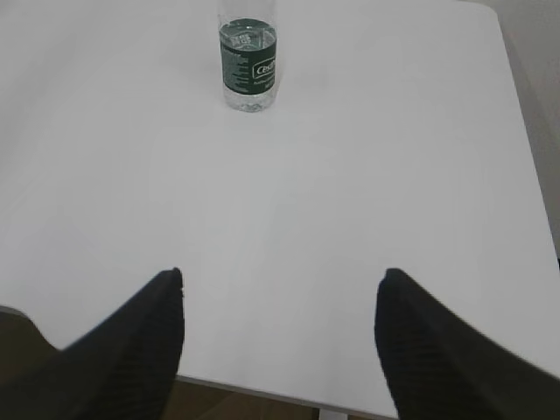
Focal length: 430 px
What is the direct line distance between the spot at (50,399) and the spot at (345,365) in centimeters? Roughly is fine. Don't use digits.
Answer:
Twenty-nine centimetres.
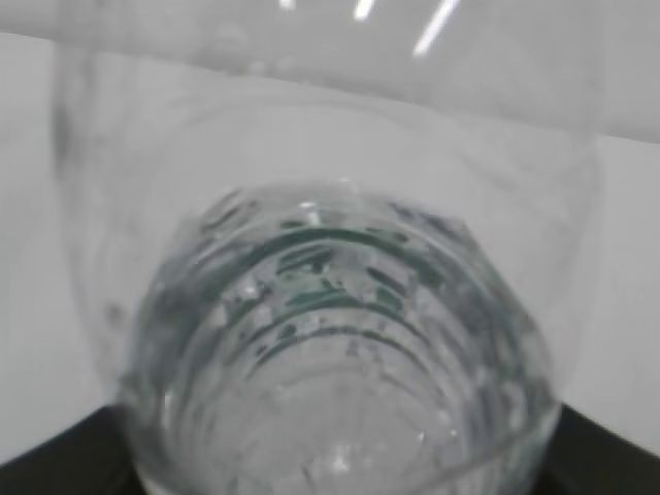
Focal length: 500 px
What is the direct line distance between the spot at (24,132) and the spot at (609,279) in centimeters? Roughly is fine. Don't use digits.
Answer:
Forty centimetres.
